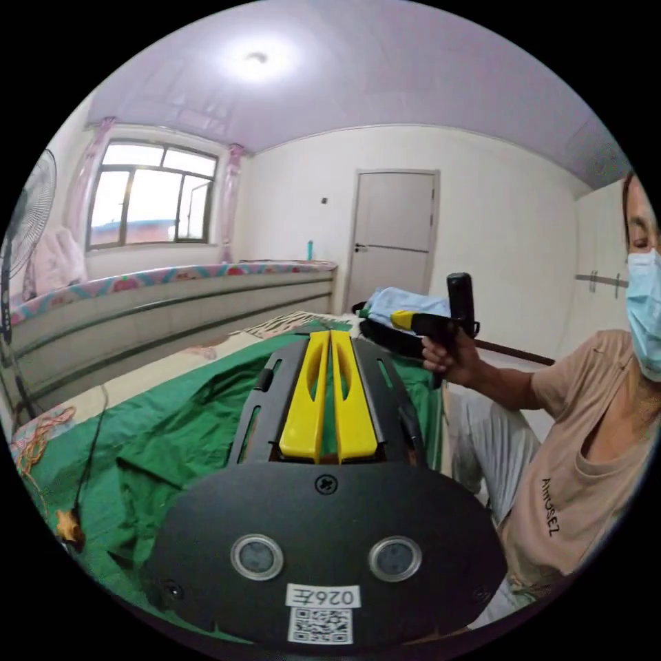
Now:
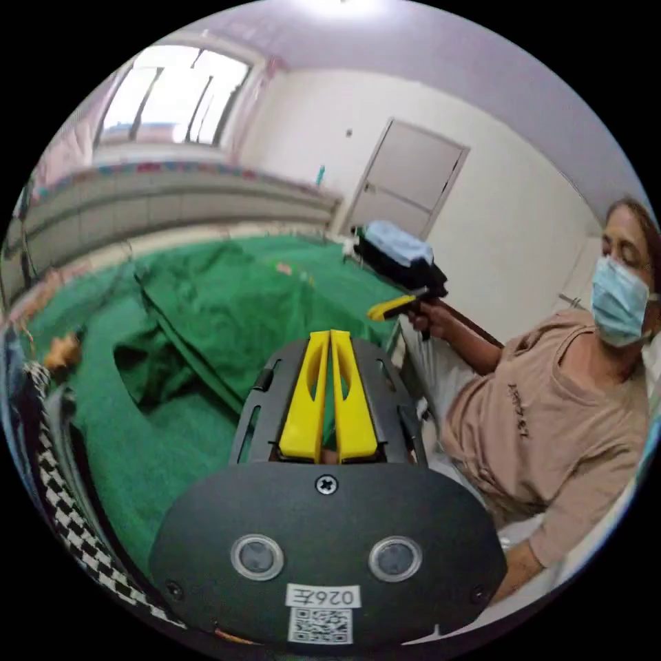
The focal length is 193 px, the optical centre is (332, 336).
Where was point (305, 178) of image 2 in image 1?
[296, 257]
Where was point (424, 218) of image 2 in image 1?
[422, 260]
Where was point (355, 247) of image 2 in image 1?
[364, 329]
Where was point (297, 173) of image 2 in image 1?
[287, 255]
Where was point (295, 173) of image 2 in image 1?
[285, 254]
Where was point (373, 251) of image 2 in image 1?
[383, 331]
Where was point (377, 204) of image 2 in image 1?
[372, 261]
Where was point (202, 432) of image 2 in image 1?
out of view
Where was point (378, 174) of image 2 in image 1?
[364, 231]
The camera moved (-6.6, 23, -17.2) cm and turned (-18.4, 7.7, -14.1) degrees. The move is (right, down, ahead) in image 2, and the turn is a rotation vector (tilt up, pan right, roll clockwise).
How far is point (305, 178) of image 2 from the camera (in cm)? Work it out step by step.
In image 1: (296, 257)
Lens distortion: too large to triangulate
Depth by eye: about 246.6 cm
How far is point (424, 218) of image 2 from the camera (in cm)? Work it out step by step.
In image 1: (422, 260)
Lens distortion: too large to triangulate
Depth by eye: about 223.4 cm
